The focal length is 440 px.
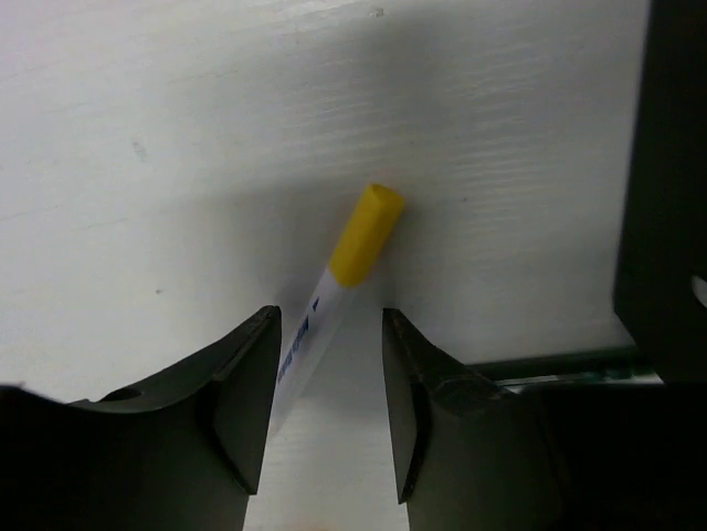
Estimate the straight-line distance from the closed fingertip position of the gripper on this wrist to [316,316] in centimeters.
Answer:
1.0

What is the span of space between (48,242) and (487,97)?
6.14 inches

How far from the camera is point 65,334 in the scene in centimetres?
17.9

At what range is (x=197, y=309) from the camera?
0.536 feet

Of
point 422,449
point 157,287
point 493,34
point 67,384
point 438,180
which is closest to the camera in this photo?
point 422,449

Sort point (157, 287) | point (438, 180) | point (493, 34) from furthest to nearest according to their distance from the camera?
point (157, 287), point (438, 180), point (493, 34)

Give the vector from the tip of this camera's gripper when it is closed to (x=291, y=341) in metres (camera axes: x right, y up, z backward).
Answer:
(-0.015, -0.010, -0.016)

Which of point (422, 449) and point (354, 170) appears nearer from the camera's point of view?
point (422, 449)

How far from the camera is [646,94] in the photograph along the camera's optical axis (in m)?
0.104

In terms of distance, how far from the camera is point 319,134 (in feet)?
0.409

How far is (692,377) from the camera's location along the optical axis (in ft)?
0.323

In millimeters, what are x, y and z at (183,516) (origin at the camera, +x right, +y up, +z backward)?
(-26, -40, -69)

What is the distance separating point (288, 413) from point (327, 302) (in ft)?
0.205

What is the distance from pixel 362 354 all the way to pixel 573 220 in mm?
85

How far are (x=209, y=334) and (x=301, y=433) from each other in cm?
6.2

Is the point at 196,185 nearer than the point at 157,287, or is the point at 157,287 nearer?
the point at 196,185

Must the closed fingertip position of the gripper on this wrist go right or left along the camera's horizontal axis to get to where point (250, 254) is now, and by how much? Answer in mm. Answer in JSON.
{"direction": "left", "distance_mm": 27}

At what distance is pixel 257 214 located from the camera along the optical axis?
0.459 ft

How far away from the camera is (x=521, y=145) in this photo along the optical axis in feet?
0.392

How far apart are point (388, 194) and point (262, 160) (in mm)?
39

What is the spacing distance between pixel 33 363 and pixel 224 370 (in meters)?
0.154

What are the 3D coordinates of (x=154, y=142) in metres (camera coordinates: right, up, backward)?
(-0.058, 0.039, -0.132)

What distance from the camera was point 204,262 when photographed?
0.499ft

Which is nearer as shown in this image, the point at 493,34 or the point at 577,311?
the point at 493,34

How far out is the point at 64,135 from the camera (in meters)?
0.134

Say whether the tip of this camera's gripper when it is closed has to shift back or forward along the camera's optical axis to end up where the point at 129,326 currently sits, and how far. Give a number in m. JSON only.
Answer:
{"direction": "forward", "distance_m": 0.023}

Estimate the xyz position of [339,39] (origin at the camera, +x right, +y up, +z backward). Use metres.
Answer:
(-0.001, 0.060, -0.112)
